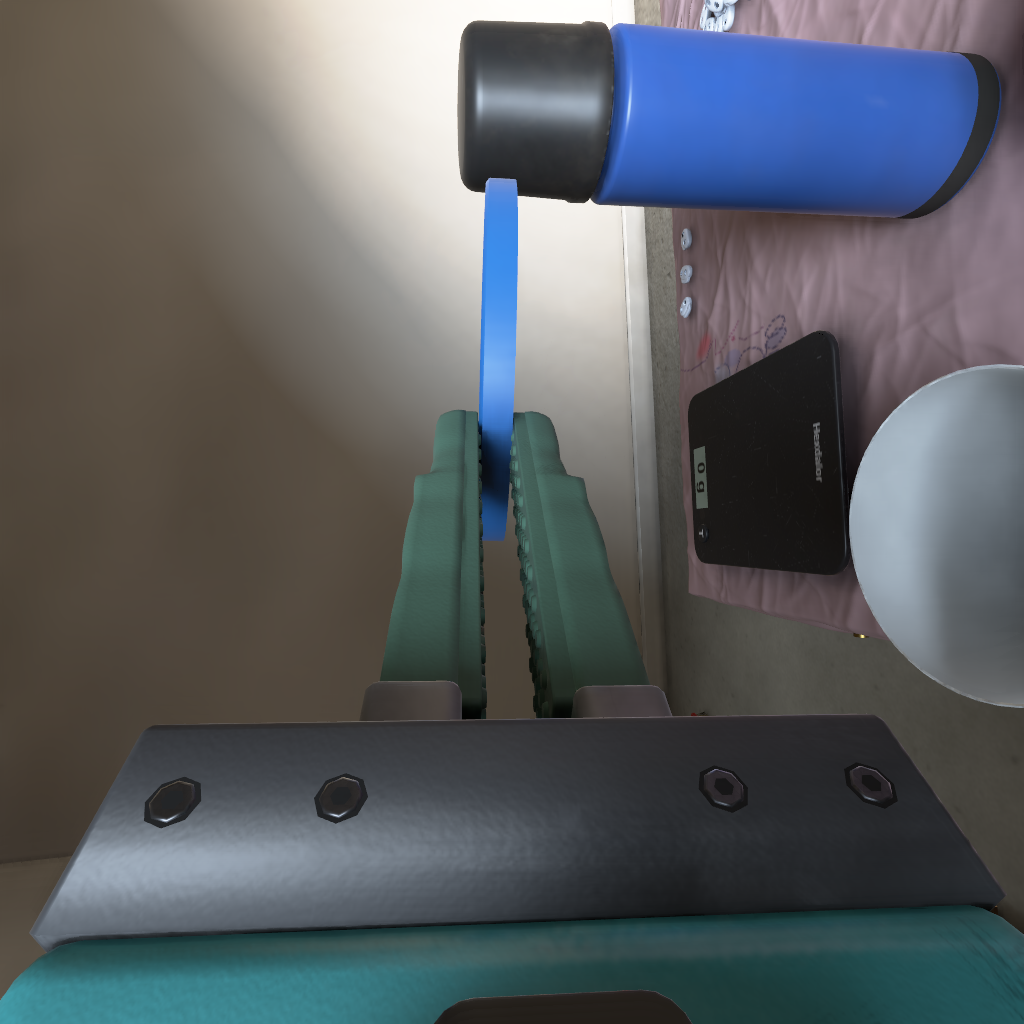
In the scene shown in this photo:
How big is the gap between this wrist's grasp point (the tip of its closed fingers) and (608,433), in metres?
2.40

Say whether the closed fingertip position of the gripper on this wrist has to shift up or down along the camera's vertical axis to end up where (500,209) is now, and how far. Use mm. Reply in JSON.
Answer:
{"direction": "up", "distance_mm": 60}

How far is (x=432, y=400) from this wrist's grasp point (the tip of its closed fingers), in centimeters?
230.5

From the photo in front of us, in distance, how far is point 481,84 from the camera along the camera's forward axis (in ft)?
0.83

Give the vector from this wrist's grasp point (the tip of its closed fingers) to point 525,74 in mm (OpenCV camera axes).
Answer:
(11, -170, 88)

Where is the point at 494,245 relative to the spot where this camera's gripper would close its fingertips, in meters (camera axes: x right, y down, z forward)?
(0.001, -0.048, -0.016)

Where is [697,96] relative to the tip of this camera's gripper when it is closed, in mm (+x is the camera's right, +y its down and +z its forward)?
(89, -167, 97)

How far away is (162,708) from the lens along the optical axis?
7.256ft

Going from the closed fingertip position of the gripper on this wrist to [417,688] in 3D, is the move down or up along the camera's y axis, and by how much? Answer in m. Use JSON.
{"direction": "down", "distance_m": 0.044}

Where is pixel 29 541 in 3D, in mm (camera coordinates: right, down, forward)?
(-1797, 110, 2171)

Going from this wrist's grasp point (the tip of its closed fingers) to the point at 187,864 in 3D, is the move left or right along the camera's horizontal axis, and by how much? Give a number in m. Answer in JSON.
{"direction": "left", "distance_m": 0.022}

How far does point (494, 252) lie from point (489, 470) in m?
0.06

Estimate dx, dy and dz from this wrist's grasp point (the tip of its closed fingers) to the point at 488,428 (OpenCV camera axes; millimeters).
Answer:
(-1, -1, -12)

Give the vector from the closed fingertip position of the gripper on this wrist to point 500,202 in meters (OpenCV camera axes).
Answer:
(0.002, -0.063, -0.008)

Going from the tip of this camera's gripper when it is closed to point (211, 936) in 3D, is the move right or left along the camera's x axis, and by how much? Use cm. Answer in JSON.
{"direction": "left", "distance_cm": 1.8}

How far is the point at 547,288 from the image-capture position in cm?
249.7

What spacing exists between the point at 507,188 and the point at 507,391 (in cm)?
6.2

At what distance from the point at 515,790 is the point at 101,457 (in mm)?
2678

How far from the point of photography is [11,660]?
2146mm

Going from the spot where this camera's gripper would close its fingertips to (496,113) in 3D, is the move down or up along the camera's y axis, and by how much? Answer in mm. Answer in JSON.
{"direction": "up", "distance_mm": 156}
